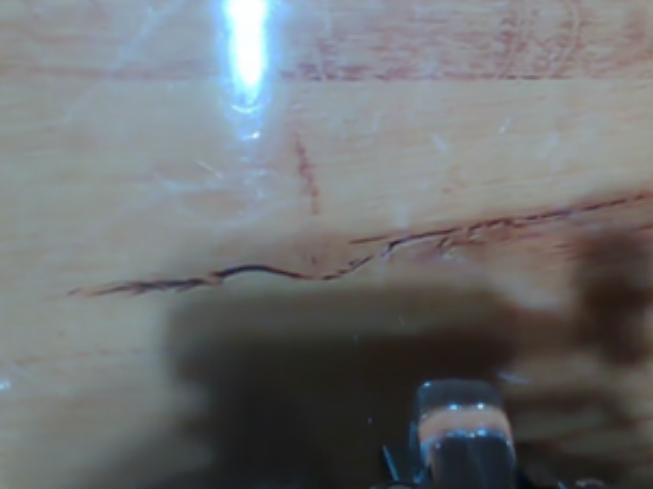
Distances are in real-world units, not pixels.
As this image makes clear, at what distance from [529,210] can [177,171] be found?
100 mm

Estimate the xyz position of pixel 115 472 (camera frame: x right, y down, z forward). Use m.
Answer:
(-0.060, 0.065, 0.276)

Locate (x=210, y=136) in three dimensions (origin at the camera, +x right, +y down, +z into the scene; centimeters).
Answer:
(-3.2, -3.0, 27.0)

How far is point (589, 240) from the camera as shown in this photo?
0.28 meters

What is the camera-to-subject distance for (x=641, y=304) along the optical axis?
0.28m

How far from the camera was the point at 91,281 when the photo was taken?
0.27 meters

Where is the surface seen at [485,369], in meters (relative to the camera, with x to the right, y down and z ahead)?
(0.046, 0.036, 0.283)

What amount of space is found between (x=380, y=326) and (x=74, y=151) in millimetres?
99

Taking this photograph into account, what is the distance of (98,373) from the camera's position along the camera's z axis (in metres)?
0.27

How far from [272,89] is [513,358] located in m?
0.10

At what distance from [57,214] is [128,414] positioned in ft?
0.20

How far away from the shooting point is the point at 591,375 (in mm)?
286

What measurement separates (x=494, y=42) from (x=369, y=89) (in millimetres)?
38

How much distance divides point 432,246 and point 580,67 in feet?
0.21

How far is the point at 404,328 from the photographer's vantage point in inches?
11.01

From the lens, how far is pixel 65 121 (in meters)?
0.27

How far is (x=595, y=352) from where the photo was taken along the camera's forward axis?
0.936 ft

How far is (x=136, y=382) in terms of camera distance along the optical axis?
274 mm
